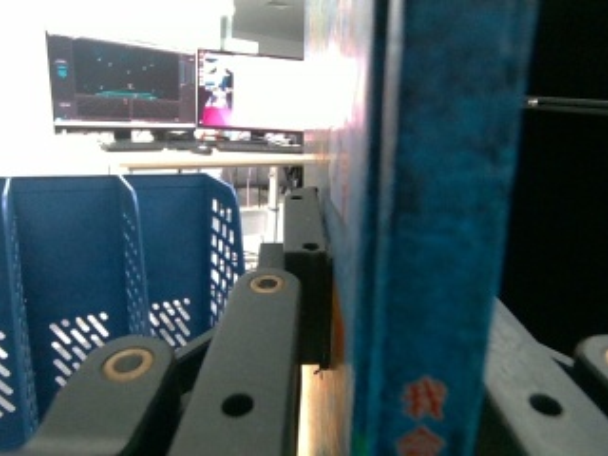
[request] If I'm looking through this camera, how far away is the spot at column 285, row 42?
A) 3.35 metres
B) 1.86 metres
[reply] A
[request] depth check: the spot at column 265, row 177 vs the spot at column 116, row 323, which is farther
A) the spot at column 265, row 177
B) the spot at column 116, row 323
[reply] A
[request] what is distance between the spot at column 285, row 42 and the spot at column 265, row 177
A) 0.87 metres
B) 0.57 metres
C) 1.32 metres
[reply] C
[request] Next, the distance between the spot at column 544, row 234 and the spot at column 227, row 232.
A) 0.55 metres
B) 0.87 metres
C) 0.35 metres
D) 1.39 metres
[reply] D
[request] How far is the spot at column 198, row 242 from me, looking through this camera?
A) 0.92 metres
B) 0.20 metres
C) 0.43 metres
D) 1.95 metres
[reply] C
[request] Compare the depth of the spot at column 544, row 234 and the spot at column 227, row 232; which is closer to the camera?
A) the spot at column 544, row 234
B) the spot at column 227, row 232
[reply] B
